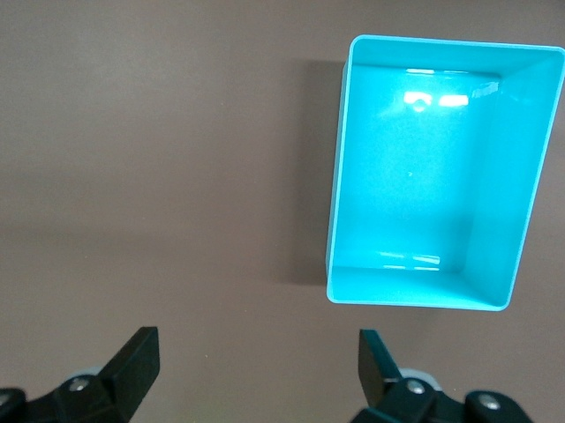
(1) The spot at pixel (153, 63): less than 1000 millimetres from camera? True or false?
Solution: true
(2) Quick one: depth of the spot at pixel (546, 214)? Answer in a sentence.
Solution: Relative to the camera, the spot at pixel (546, 214) sits at a depth of 515 millimetres.
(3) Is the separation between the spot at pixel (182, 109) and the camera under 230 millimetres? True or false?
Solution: false
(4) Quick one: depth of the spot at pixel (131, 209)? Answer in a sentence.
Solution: The range from the camera to the spot at pixel (131, 209) is 516 millimetres.
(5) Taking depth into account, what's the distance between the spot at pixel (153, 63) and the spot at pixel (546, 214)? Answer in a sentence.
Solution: The straight-line distance between the spot at pixel (153, 63) and the spot at pixel (546, 214) is 618 millimetres.
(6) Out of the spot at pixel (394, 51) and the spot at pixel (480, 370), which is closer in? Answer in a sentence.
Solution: Of the spot at pixel (394, 51) and the spot at pixel (480, 370), the camera is closer to the spot at pixel (394, 51).
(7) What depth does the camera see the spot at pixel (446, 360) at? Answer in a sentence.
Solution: The spot at pixel (446, 360) sits 577 millimetres from the camera.
